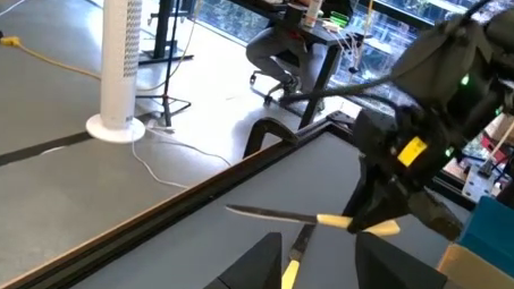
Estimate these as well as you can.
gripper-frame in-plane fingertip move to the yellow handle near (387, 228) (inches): right by 4.6 / down by 5.9
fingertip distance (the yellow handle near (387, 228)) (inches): 14.3
